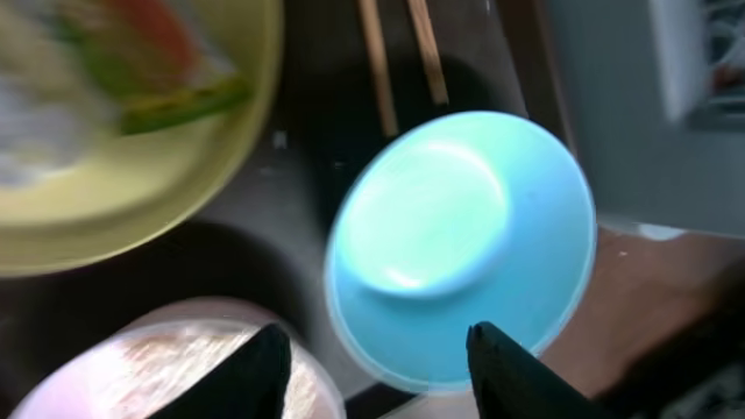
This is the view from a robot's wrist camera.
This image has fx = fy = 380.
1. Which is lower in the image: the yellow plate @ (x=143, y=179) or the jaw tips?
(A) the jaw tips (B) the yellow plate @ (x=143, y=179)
A
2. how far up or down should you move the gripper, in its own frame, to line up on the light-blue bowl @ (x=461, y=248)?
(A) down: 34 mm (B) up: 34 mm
A
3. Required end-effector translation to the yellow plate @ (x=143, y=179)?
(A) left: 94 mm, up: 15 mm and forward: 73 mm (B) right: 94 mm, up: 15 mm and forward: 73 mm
A
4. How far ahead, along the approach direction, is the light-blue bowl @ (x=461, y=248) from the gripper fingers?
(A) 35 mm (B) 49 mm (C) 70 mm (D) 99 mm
D
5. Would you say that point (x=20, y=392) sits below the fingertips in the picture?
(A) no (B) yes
B
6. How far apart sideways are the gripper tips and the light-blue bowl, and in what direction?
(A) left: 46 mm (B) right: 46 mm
B
